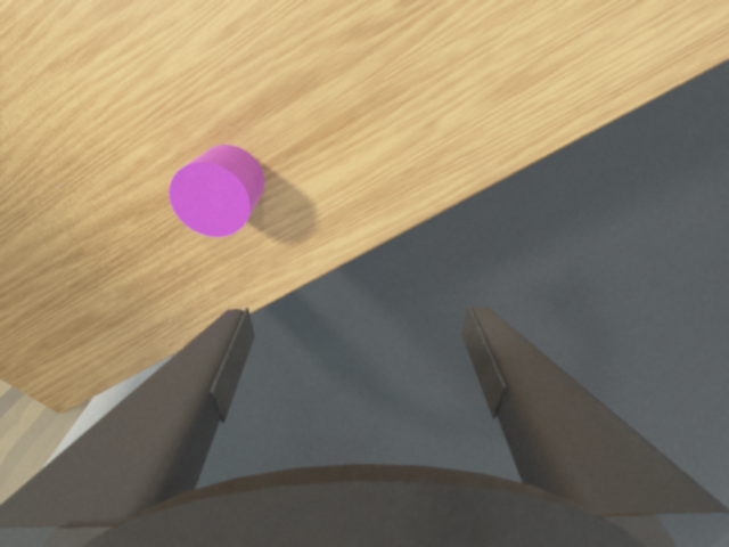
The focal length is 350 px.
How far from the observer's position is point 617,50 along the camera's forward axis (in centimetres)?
14.8

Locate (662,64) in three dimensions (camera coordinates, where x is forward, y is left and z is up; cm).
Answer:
(15.2, -13.0, 9.1)

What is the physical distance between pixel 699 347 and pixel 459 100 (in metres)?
1.486

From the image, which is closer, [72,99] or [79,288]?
[72,99]

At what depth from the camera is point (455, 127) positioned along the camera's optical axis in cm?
15.9

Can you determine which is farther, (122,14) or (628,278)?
(628,278)

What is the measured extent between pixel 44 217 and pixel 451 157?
197 mm

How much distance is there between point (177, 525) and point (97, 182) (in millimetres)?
182

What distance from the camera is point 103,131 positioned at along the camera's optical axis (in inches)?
5.91

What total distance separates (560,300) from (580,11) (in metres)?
1.001

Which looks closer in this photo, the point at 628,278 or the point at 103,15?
the point at 103,15

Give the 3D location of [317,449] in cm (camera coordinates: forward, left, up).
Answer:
(128.5, 17.4, -64.9)

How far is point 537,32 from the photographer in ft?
0.468

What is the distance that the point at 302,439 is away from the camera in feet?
4.091

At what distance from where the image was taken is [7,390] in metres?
0.218

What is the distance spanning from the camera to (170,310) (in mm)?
200

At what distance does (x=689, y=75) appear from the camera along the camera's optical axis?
15.5 centimetres
